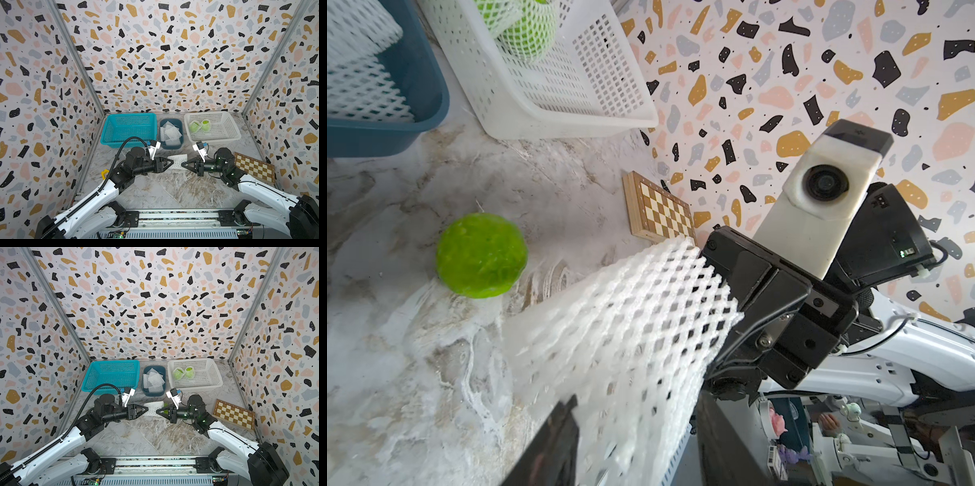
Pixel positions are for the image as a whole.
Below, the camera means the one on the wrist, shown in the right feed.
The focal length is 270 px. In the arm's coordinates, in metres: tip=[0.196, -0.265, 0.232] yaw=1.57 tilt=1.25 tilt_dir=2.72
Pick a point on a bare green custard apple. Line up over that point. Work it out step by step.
Bare green custard apple: at (481, 255)
Going straight down, the gripper lands at: (418, 427)
Offset right in the picture ≈ -0.018 m (measured in the arm's xy plane; from this camera angle, the point appears right of the landing spot)
Offset up in the picture ≈ 0.111 m
Picture right, in the arm's axes = (cos(yaw), sin(yaw)) = (cos(1.57), sin(1.57)) = (0.001, 1.000)
Picture up, in the arm's axes = (-sin(yaw), cos(yaw)) = (-1.000, 0.001)
Move = offset right · picture right + offset up · picture up = -0.018 · (0.001, 1.000) + 0.111 · (-1.000, 0.001) = (-0.111, -0.018) m
New position = tip + move = (0.196, -0.265) + (-0.111, -0.018) = (0.085, -0.283) m
Length of the move = √((-0.111)² + (-0.018)²) = 0.112 m
Lined up to begin with (within 0.02 m)? 0.112 ≥ 0.02, so no
